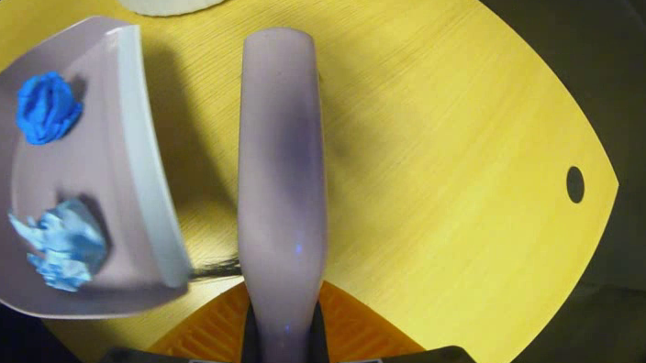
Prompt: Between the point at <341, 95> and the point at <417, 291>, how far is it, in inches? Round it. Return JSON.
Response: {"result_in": 8}

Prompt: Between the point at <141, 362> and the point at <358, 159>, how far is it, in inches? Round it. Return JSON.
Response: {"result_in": 9}

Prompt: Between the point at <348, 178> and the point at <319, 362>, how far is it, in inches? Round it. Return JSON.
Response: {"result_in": 7}

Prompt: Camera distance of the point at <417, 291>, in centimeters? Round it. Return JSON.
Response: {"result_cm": 25}

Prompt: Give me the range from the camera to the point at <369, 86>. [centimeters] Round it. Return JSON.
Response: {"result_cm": 25}

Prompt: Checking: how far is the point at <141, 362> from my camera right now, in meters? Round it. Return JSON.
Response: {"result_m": 0.06}

